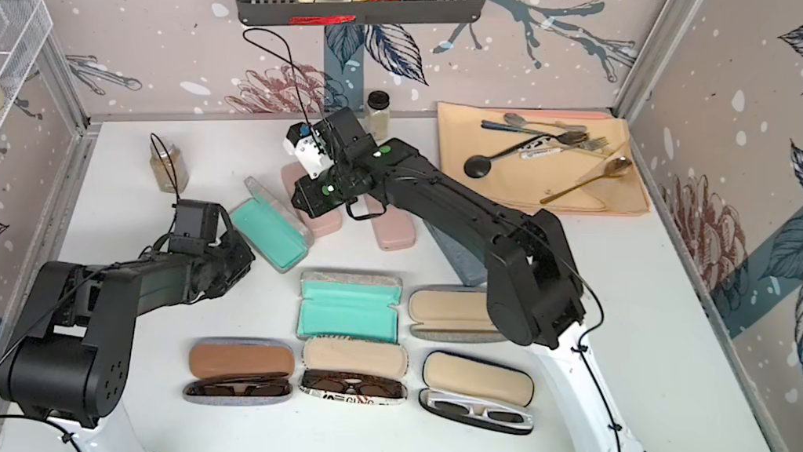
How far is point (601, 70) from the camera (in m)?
1.23
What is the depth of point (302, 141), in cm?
89.7
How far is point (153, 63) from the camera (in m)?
1.18
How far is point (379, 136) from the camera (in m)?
1.18
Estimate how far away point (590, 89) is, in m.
1.24
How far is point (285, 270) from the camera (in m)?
0.99
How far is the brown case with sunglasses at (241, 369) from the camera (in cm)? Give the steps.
Actual size ~ 17.3 cm
Edge pixels: (186, 369), (296, 369)
Size in pixels = 296 - 186 = 110 px
Focal length ~ 570 px
Distance = focal length * actual size / size in pixels = 570 * 17.3 / 110 = 89.6 cm
